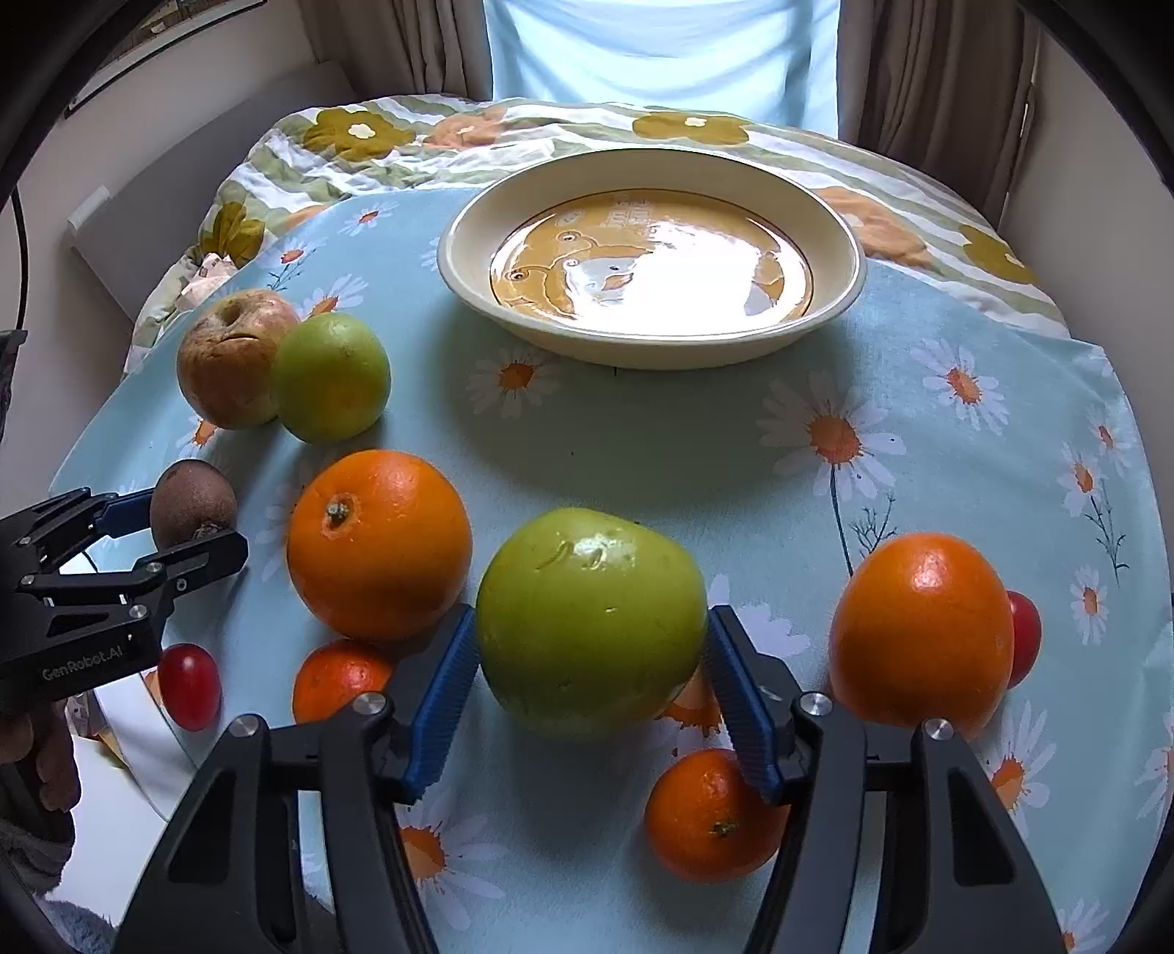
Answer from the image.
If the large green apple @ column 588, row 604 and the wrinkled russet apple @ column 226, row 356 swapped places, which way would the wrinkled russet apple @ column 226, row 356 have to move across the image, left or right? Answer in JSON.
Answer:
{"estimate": "right"}
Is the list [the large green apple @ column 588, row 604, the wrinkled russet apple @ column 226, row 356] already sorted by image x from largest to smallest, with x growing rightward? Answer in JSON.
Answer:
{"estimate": "yes"}
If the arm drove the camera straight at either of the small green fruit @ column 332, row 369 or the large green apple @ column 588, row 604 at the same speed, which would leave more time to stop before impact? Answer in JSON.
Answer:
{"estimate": "the small green fruit"}
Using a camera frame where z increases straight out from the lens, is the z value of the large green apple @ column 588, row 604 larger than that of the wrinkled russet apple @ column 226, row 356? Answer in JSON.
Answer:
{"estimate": "no"}
